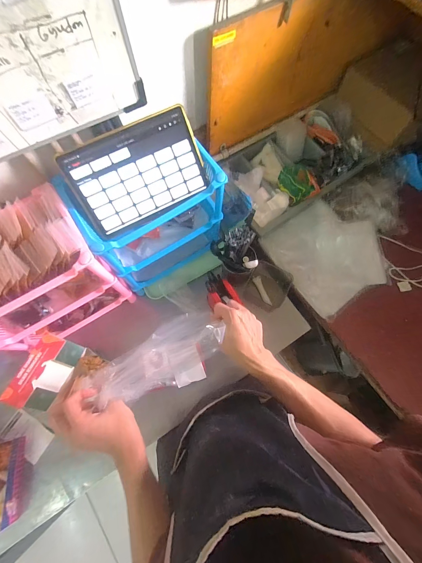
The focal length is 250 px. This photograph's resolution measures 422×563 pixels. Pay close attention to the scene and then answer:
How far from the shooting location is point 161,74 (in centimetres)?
53.0

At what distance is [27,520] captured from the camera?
62.1 cm

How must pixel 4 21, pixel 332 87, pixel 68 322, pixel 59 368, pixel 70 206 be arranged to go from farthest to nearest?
pixel 332 87, pixel 68 322, pixel 59 368, pixel 70 206, pixel 4 21

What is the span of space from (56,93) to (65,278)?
0.31 metres

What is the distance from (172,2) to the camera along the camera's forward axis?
443mm

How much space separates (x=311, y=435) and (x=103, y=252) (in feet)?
1.52

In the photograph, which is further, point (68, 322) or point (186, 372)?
point (68, 322)

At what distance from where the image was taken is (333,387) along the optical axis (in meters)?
1.17

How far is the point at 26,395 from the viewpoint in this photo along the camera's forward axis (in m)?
0.61

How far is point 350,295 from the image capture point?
77.9cm

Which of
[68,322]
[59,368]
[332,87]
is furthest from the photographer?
[332,87]

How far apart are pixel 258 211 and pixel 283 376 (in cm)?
53.7

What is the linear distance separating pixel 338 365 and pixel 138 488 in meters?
0.85

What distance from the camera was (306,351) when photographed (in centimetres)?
124.9

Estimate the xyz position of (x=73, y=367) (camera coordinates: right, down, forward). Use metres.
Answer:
(-0.373, 0.233, 0.680)

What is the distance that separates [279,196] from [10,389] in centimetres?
88.2

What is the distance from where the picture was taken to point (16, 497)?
62.5 cm

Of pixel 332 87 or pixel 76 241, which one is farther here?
pixel 332 87

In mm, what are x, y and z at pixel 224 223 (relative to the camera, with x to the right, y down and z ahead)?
(40, -175, 754)

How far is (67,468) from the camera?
0.64m

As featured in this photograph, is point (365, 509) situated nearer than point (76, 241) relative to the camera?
Yes

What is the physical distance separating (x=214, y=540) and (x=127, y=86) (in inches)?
24.54

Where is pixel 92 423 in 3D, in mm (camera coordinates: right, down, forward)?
(-177, 214, 375)
